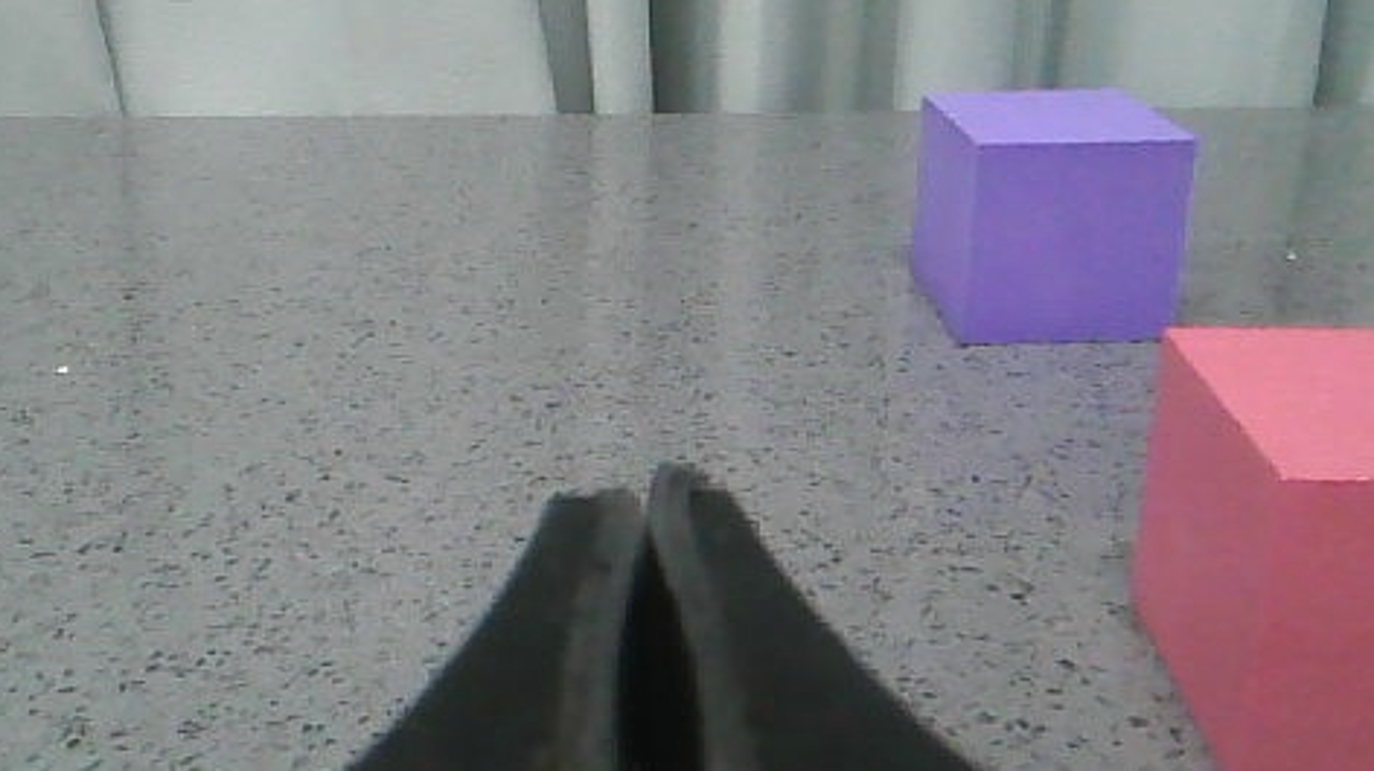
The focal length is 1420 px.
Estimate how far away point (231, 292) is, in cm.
44.8
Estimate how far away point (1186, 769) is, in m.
0.240
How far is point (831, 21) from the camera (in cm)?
69.3
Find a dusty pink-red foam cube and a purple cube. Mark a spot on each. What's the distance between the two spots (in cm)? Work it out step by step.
Dusty pink-red foam cube: at (1349, 565), depth ≈ 21.9 cm
Purple cube: at (1052, 216), depth ≈ 39.3 cm
Difference across the image ≈ 5.8 cm
Depth difference = 39.3 - 21.9 = 17.4 cm
Distance = √(difference across the image² + depth difference²) = √(5.8² + 17.4²) = 18.3 cm
